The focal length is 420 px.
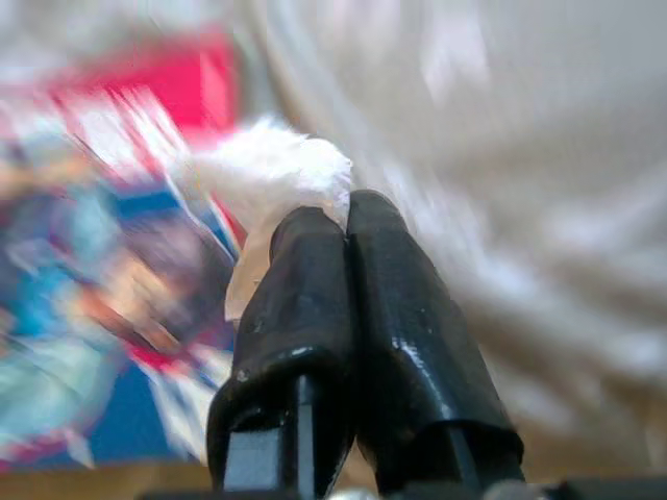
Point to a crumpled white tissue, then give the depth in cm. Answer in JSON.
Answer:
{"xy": [272, 166], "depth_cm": 11.5}

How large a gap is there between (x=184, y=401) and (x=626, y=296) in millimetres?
131

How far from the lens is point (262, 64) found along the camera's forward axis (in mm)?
152

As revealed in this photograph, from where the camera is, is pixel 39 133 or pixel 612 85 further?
pixel 39 133

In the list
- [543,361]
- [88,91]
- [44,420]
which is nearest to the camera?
[543,361]

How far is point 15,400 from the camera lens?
139 mm

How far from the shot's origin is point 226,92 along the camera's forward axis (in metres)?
0.141

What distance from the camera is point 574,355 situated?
0.113 meters

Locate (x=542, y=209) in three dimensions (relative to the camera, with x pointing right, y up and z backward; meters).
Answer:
(0.062, 0.011, -0.122)

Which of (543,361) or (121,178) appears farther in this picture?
(121,178)

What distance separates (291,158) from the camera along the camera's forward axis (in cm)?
11.6

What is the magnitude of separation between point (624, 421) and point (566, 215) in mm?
59

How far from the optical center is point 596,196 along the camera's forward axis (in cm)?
12.0

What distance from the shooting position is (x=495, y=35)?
0.446 feet

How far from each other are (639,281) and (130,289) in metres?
0.153

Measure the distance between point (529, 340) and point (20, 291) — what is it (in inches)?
6.67

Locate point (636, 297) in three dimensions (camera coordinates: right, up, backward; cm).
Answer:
(8.3, -1.4, -11.3)

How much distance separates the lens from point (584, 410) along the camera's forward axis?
0.114 metres
